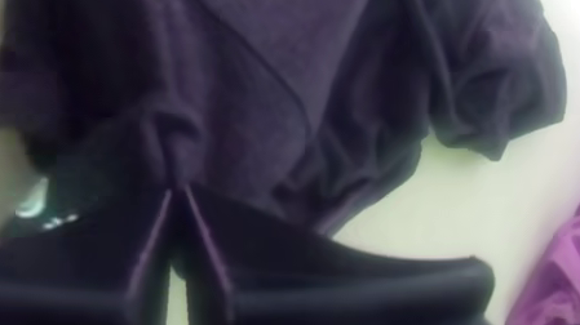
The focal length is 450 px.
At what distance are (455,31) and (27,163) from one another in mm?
230

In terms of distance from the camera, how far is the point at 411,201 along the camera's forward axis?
244mm

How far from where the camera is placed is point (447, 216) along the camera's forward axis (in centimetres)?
25.2

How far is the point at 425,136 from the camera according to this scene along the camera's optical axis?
22.6 centimetres

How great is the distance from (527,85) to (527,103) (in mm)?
12

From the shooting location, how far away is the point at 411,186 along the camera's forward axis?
24.5 cm

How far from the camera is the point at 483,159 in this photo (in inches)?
10.40

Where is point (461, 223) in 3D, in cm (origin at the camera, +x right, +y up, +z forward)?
(10.5, -4.0, 25.5)

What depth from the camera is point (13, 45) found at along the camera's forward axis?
6.95 inches

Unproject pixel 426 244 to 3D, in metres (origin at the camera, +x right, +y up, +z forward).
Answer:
(0.080, -0.049, 0.246)

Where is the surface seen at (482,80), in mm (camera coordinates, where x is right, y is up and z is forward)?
(112, 41, 236)

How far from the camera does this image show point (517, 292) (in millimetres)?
269

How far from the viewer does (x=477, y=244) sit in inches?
10.18

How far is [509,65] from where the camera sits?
233 mm

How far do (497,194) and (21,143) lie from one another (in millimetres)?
275
